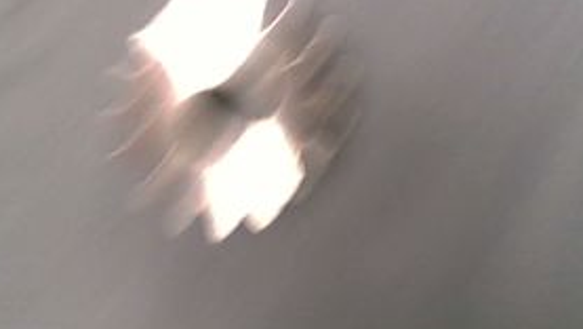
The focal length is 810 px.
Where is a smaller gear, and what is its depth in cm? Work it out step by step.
Position in the image: (234, 110)
Edges: (138, 195), (315, 18)
Size in pixels = sqrt((315 - 138)**2 + (195 - 18)**2) = 250 px
Real size ~ 6.5 cm
Depth = focal length * real size / size in pixels = 810 * 6.5 / 250 = 21.1 cm
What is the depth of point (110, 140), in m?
0.21
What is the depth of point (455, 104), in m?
0.21
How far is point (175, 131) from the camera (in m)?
0.21
